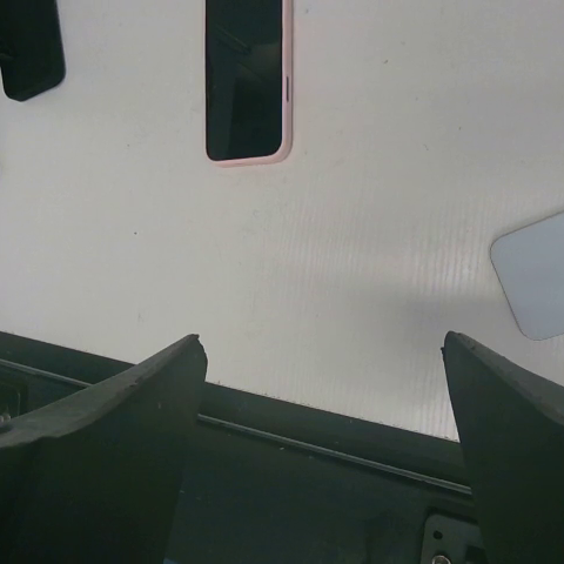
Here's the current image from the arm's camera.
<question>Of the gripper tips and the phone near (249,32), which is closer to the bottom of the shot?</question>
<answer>The gripper tips are closer to the bottom edge than the phone near (249,32).</answer>
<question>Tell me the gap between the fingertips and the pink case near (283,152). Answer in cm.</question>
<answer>It's 23.4 centimeters.</answer>
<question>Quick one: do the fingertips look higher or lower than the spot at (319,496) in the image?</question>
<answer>In the image, the fingertips appear higher than the spot at (319,496).</answer>
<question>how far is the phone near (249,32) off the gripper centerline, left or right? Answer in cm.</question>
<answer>About 6.0 centimeters to the left, I think.</answer>
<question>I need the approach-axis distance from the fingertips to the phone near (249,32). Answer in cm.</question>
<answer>Still 29.5 centimeters.</answer>
